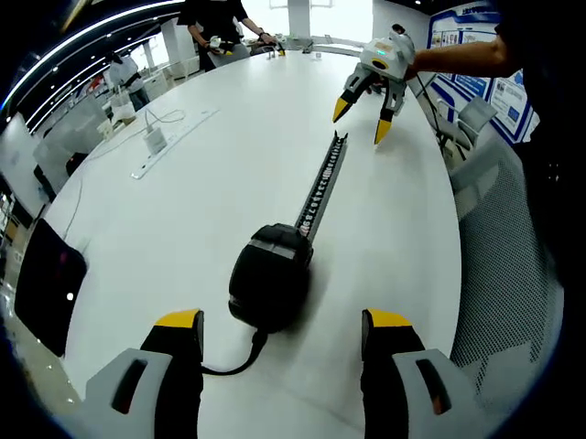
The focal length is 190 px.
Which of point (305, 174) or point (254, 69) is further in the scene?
point (254, 69)

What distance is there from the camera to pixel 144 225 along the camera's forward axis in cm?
25.0

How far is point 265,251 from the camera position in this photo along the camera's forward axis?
0.12 m

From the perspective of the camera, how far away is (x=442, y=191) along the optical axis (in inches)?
10.59

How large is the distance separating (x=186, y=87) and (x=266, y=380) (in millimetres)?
1174

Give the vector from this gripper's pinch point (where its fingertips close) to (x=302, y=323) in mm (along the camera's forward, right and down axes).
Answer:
(63, 11, 44)

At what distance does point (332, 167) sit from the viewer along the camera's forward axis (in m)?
0.28

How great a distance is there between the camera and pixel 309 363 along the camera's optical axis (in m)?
0.15

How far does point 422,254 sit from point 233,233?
0.25 m

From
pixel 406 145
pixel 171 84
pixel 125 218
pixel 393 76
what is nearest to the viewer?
pixel 393 76

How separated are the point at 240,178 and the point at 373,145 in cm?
25.9

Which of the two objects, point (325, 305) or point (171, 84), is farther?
point (171, 84)

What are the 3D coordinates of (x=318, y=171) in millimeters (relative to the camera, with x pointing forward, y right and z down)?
(293, 47, -81)

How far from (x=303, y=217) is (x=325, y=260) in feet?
0.20

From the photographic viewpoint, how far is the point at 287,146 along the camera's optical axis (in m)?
0.33

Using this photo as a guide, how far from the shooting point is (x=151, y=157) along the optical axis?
1.164ft

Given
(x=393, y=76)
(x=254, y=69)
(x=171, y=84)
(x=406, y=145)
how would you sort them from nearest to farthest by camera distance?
(x=393, y=76) < (x=406, y=145) < (x=254, y=69) < (x=171, y=84)

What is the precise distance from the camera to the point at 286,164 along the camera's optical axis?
305 mm

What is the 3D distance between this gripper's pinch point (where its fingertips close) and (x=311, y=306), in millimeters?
80

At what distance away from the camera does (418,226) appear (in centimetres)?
23.3

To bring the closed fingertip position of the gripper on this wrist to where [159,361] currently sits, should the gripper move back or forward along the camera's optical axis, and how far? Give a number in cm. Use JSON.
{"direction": "back", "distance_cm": 6.8}

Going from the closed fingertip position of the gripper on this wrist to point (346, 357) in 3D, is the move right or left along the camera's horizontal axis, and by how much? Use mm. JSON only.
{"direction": "right", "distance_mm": 56}

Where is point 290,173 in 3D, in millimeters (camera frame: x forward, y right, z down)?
(292, 4, -77)

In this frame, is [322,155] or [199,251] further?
[322,155]

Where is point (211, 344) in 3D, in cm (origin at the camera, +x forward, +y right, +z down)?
(16.3, -8.1, 12.8)

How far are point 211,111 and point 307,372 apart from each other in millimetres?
613

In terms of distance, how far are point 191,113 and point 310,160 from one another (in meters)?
0.43
